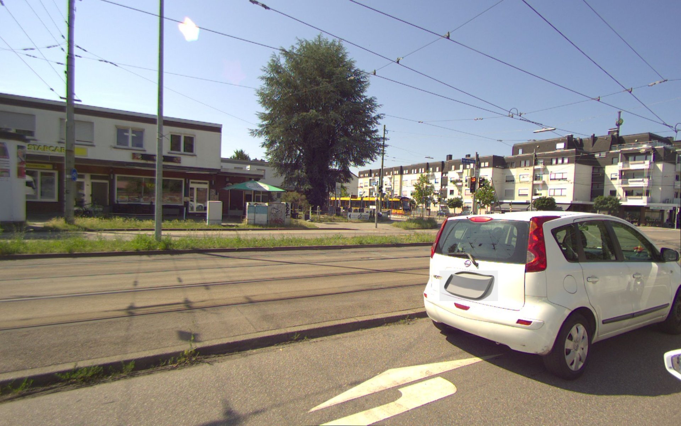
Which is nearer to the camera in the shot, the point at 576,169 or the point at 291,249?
the point at 291,249

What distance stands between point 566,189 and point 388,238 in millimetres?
61905

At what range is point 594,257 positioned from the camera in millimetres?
3705

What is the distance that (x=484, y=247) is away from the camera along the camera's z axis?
141 inches

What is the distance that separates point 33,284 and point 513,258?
7210 mm

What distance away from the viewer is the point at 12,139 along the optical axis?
51.4 ft

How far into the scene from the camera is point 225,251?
998cm

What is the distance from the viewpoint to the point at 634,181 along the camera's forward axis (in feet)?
188

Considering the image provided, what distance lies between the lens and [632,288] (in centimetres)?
393

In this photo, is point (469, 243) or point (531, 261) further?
point (469, 243)

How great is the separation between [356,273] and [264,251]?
12.5ft

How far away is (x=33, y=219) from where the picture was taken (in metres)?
17.8

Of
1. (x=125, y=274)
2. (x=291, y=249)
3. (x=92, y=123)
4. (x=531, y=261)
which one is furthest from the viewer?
(x=92, y=123)

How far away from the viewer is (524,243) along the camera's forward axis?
3.30 meters

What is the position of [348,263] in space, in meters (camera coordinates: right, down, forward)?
(0.12, 1.18, 8.82)

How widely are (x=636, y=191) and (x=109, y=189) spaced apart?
259 ft

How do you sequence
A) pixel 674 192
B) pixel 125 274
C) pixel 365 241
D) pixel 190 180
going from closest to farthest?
pixel 125 274, pixel 365 241, pixel 190 180, pixel 674 192

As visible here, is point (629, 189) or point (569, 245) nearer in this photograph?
point (569, 245)

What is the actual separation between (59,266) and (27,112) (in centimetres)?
2025

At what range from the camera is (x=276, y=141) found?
40083 mm

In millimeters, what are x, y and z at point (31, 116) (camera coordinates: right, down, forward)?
(-18946, -5771, 21198)

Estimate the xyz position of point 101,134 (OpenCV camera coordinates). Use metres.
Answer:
(-15.82, -5.14, 22.90)

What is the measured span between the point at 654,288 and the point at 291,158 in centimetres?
3725
